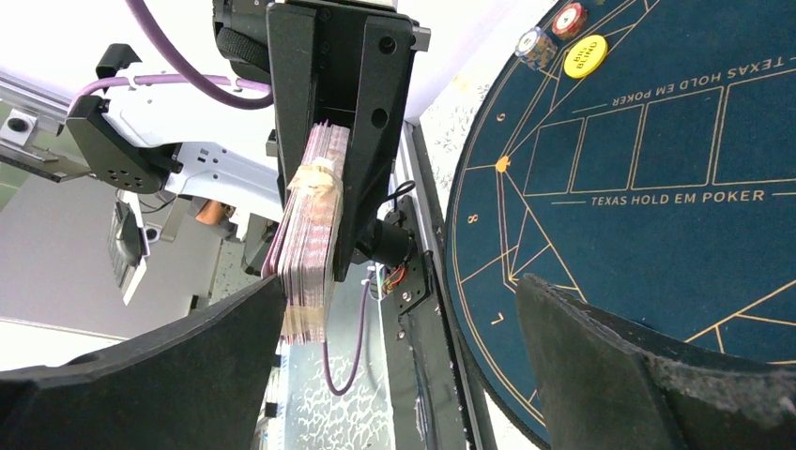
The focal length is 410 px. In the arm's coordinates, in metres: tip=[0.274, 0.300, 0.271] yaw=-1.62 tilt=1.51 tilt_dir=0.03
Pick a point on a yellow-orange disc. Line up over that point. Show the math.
Yellow-orange disc: pixel (589, 49)
Spot straight below the gripper: (697, 383)
Offset right in the image ≈ 0.026 m (as if seen from straight overhead; perspective puts the point's pixel left of the landing spot)
Offset up in the image ≈ 0.358 m
Image right, in the arm's axes = (cos(yaw), sin(yaw)) = (cos(-1.62), sin(-1.62)) = (-0.049, -0.999)
Image up, in the arm's axes = (-sin(yaw), cos(yaw)) = (0.999, -0.049)
Move = offset right * image right + offset up * image up = 0.026 * (-0.049, -0.999) + 0.358 * (0.999, -0.049) = (0.356, -0.044) m
New position = tip + move = (0.274, 0.300) + (0.356, -0.044) = (0.630, 0.256) m
Distance to move = sqrt(0.356^2 + (-0.044)^2) = 0.359 m
Lined up before the move (within 0.02 m)? 0.359 >= 0.02, so no
